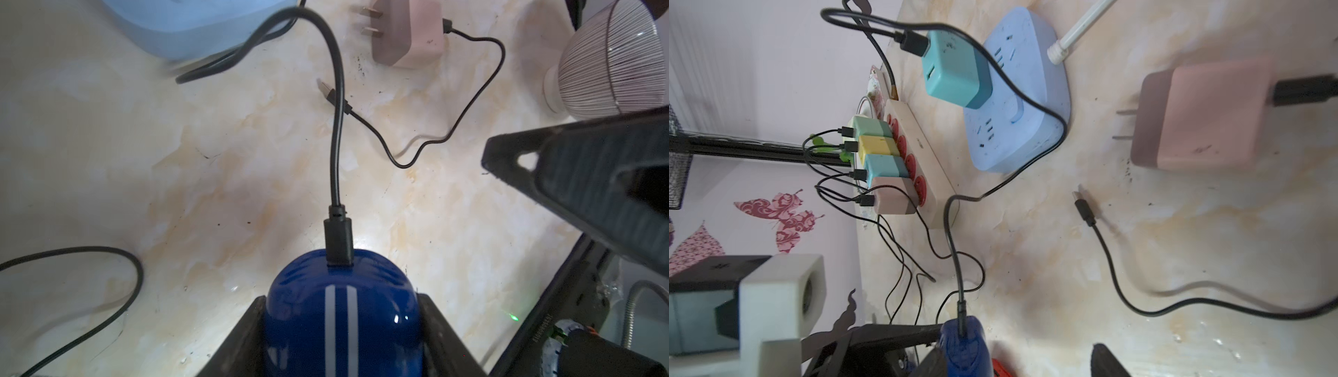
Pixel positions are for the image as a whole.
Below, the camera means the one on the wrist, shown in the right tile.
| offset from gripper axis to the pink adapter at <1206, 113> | 0.078 m to the right / 0.077 m up |
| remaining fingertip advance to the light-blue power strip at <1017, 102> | 0.132 m |
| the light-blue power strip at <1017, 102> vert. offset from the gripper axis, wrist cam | 0.076 m up |
